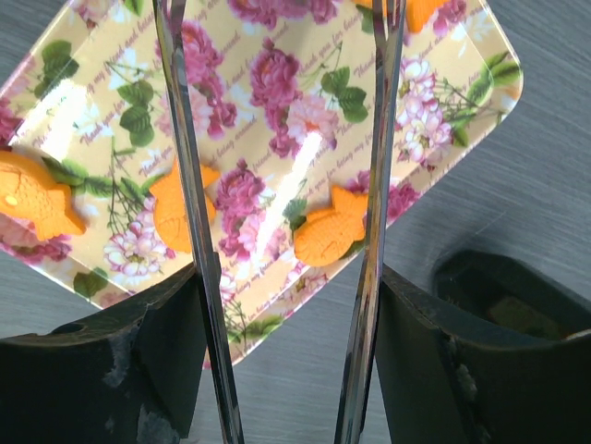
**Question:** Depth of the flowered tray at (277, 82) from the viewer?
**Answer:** approx. 210 millimetres

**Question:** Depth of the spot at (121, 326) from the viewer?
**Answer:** approx. 76 millimetres

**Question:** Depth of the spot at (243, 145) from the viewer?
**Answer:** approx. 220 millimetres

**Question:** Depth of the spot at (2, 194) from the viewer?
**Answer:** approx. 196 millimetres

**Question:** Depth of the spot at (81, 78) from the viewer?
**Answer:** approx. 194 millimetres

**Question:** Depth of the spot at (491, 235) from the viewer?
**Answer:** approx. 280 millimetres

